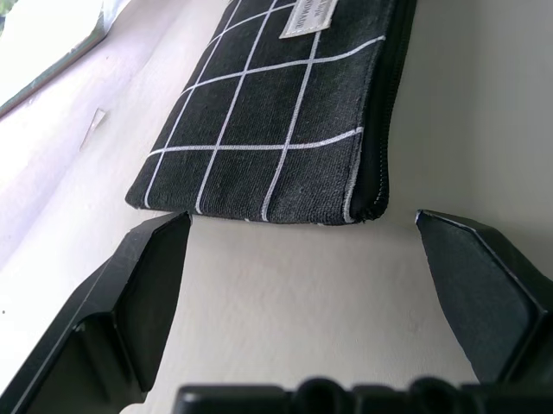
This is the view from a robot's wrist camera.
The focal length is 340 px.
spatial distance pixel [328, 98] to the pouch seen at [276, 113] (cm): 2.4
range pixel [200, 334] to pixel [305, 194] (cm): 6.8
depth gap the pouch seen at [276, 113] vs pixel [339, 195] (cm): 3.8
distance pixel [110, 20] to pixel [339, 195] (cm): 34.1
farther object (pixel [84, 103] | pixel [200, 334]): pixel [84, 103]
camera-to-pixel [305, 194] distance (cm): 11.4
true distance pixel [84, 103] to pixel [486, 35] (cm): 29.9
